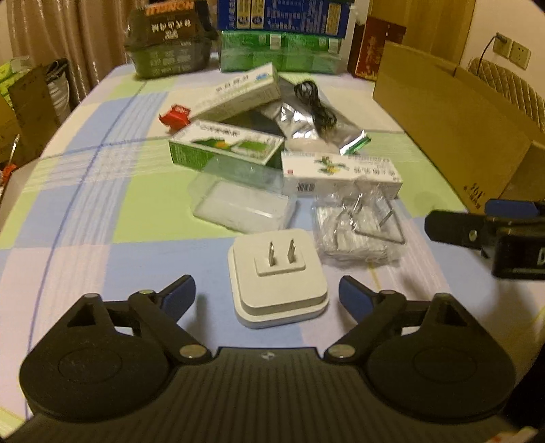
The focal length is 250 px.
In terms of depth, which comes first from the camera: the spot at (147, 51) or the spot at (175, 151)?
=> the spot at (175, 151)
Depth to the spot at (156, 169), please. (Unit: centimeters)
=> about 26.6 centimetres
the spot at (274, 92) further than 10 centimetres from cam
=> yes
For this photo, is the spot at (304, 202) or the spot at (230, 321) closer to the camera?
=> the spot at (230, 321)
